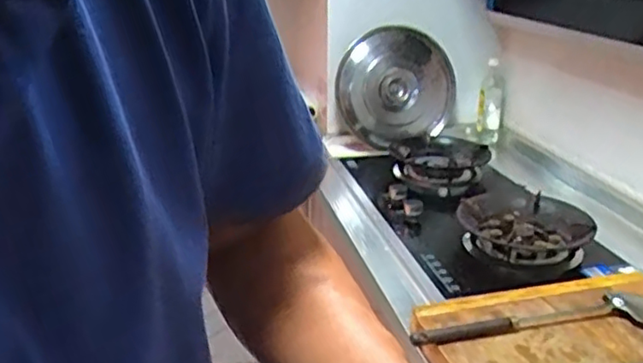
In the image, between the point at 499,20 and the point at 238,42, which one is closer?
the point at 238,42

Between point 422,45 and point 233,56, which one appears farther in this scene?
point 422,45

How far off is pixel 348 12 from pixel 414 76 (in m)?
0.245

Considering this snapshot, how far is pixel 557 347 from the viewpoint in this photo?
0.850m

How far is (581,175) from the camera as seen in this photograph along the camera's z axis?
148.2 centimetres

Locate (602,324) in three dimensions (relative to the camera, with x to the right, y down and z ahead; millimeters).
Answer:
(394, 201, 893)

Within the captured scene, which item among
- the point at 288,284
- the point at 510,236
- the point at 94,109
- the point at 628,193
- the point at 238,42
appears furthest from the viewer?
the point at 628,193

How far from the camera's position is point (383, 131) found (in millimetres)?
1634

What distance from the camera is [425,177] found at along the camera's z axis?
4.806ft

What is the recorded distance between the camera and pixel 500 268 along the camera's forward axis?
1141mm

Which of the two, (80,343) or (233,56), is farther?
(233,56)

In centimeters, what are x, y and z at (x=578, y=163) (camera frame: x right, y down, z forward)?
(60.9, -4.4, 150.8)

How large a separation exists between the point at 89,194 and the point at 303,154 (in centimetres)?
17.9

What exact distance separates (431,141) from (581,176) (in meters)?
0.361

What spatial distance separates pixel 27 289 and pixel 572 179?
1446 mm

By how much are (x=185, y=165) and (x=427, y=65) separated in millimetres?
1455

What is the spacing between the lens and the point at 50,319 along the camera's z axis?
232mm

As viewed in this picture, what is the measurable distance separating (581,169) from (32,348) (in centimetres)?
145.3

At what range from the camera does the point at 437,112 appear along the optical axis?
5.465 feet

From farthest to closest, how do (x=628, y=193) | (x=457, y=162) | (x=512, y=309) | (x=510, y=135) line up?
(x=510, y=135), (x=457, y=162), (x=628, y=193), (x=512, y=309)

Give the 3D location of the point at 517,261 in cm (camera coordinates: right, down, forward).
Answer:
(34.4, 14.0, 111.6)

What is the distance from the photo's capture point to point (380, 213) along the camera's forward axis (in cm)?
130.1

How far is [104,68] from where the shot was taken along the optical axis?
23.9 centimetres
